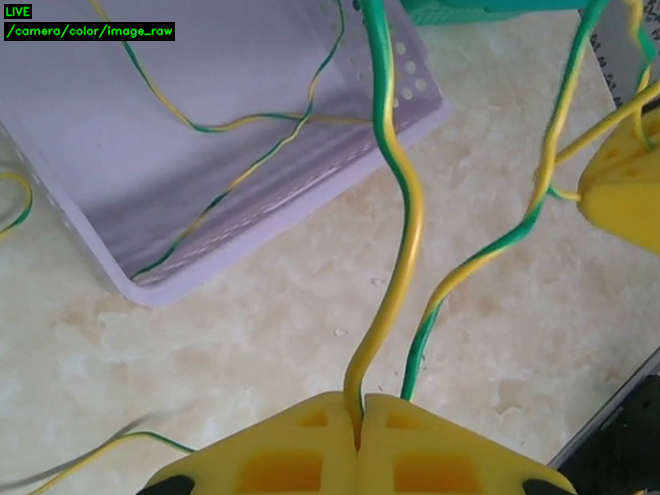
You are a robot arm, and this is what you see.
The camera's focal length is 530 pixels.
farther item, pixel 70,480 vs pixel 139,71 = pixel 139,71
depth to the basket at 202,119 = 35.7 centimeters
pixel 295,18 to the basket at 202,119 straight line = 12.2 centimeters
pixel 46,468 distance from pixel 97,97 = 21.1 centimeters
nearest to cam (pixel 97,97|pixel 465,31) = pixel 97,97
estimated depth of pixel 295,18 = 40.9 centimeters
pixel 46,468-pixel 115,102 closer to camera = pixel 46,468
